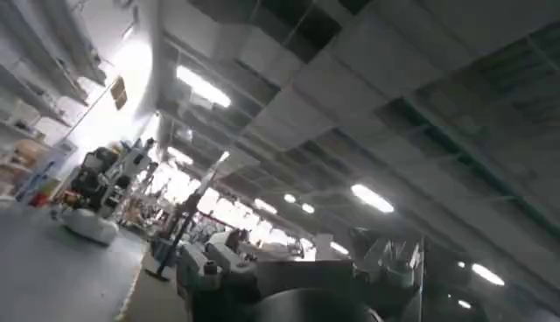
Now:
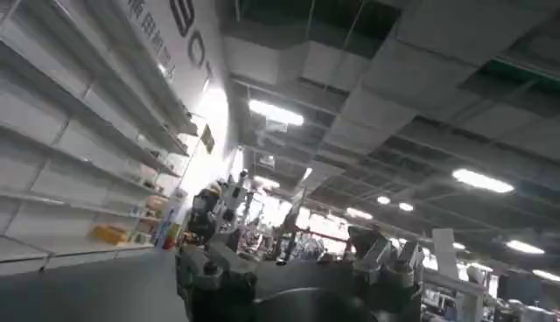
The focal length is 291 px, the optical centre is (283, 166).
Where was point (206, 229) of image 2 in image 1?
[95, 192]
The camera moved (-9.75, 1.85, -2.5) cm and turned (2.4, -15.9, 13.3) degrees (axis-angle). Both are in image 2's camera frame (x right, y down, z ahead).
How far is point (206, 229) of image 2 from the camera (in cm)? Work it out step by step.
Same point in image 1: (95, 192)
Lens distortion: small
Corrected for the turn = (95, 192) rotated by (-2.4, 15.9, -13.3) degrees = (203, 230)
Shift in x = 203 - 206 = -3 px, too small to triangulate
Estimated depth ≈ 615.4 cm
